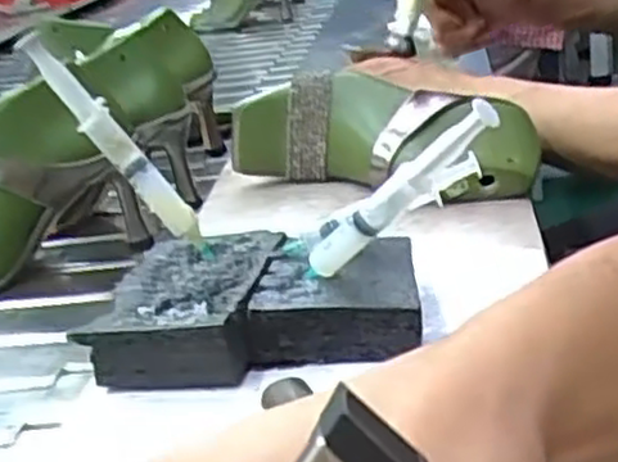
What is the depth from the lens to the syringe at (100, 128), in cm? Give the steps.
Opposite edges: (25, 35), (204, 252)
Actual size parallel to the image plane ≈ 15.8 cm
Apparent size = √((204 - 25)² + (252 - 35)²) = 281 px
Focal length ≈ 920 px
Distance = focal length × actual size / apparent size = 920 × 15.8 / 281 = 51.7 cm
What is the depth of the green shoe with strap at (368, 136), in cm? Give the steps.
Opposite edges: (231, 113), (541, 156)
Actual size parallel to the image plane ≈ 23.5 cm
Apparent size = √((541 - 231)² + (156 - 113)²) = 313 px
Distance = focal length × actual size / apparent size = 920 × 23.5 / 313 = 69.1 cm
